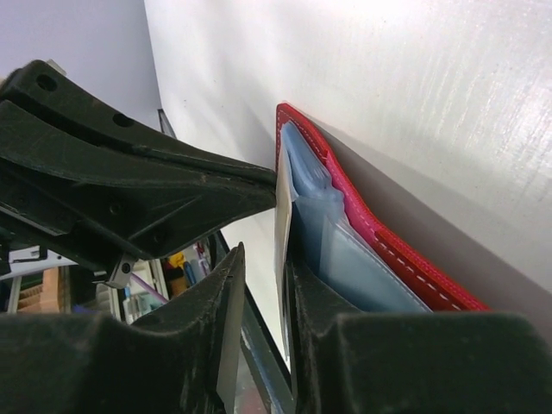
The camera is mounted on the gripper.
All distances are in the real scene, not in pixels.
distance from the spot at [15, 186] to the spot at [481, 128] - 162 millimetres
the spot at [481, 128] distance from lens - 76 millimetres
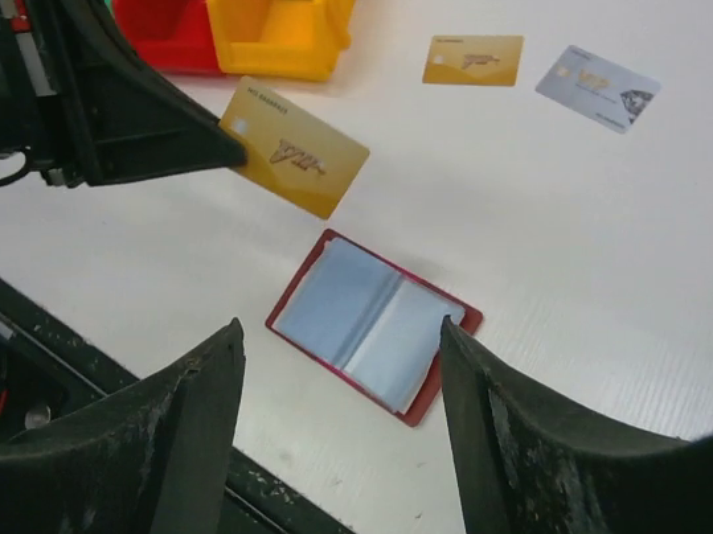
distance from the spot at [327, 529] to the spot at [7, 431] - 337 millimetres
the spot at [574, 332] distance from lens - 382 millimetres
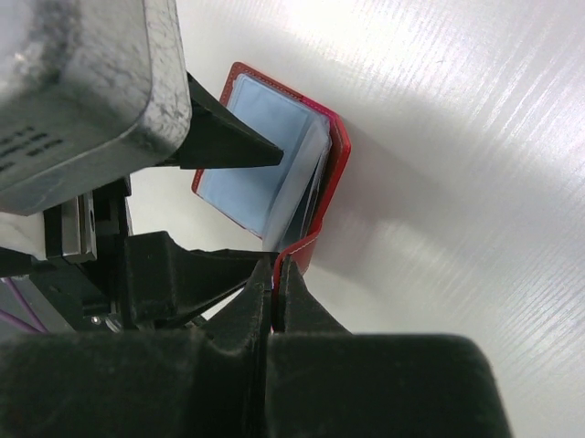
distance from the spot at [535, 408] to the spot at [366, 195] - 151 millimetres
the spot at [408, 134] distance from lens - 201 millimetres
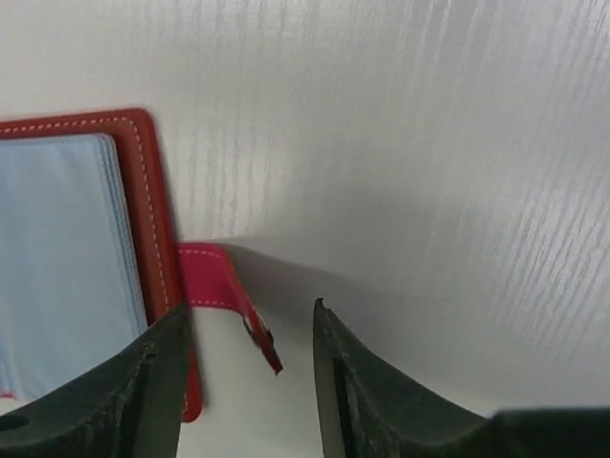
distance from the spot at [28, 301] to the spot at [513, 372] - 154 millimetres
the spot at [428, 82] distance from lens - 133 millimetres
